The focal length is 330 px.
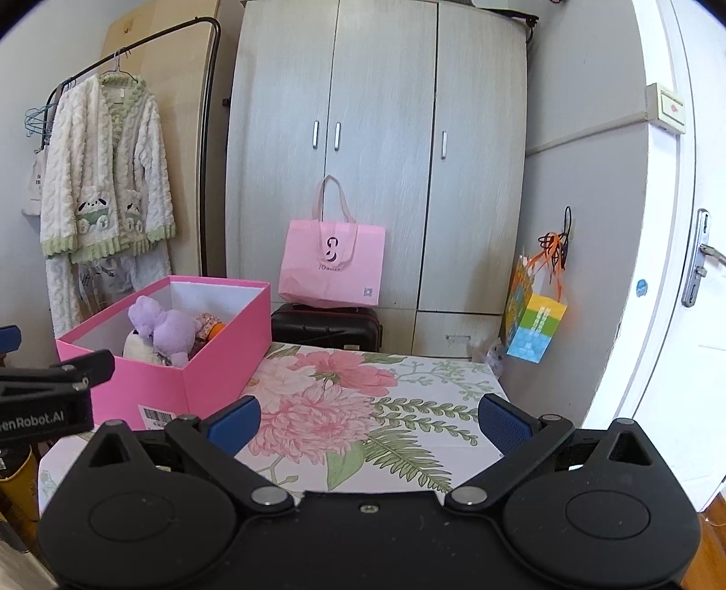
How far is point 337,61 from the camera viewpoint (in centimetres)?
88.5

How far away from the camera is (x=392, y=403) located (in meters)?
0.442

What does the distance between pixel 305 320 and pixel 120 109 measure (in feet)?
3.313

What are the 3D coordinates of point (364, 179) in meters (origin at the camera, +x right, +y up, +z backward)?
(-0.012, 0.472, -1.050)

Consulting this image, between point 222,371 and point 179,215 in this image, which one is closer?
point 222,371

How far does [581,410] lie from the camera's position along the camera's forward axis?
656mm

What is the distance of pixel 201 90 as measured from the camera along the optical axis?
3.201 feet

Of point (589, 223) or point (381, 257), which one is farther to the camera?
point (381, 257)

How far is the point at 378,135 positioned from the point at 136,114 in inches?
34.67

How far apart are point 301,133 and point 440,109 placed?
47.2 cm

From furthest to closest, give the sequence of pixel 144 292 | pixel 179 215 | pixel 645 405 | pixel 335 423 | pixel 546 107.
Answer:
pixel 179 215 > pixel 546 107 > pixel 645 405 > pixel 144 292 > pixel 335 423

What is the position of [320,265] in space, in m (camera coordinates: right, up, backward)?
(-0.147, 0.174, -1.031)

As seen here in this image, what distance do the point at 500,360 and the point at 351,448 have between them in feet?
3.245

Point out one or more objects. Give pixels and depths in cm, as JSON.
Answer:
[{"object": "floral tablecloth", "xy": [409, 386], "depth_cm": 48.4}]

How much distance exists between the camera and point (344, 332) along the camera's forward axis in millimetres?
1003

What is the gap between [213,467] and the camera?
63mm

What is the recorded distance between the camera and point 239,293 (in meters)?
0.531

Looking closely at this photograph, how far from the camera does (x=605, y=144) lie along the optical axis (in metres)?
0.573
